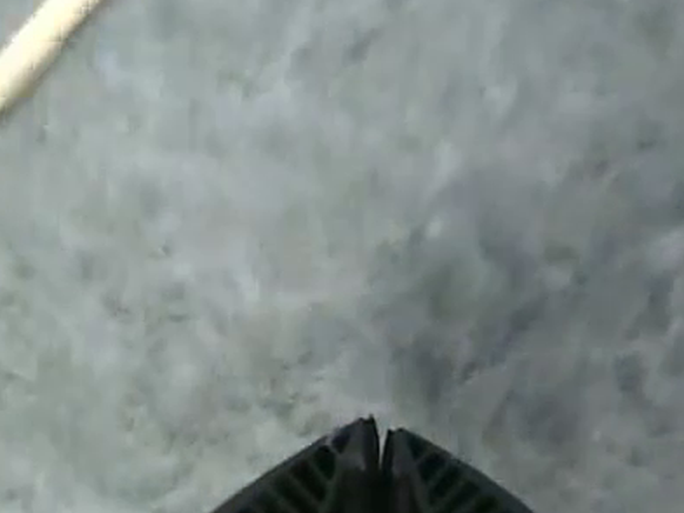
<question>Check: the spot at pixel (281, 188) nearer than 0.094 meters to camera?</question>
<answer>No</answer>
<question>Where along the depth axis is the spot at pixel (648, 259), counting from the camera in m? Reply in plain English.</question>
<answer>0.15 meters, roughly.</answer>
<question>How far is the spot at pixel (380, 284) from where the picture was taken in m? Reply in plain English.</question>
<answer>Estimated at 0.15 meters.</answer>
